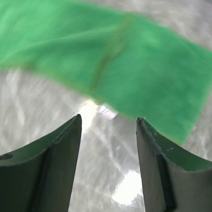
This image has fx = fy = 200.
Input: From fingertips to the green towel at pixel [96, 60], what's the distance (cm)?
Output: 18.5 centimeters
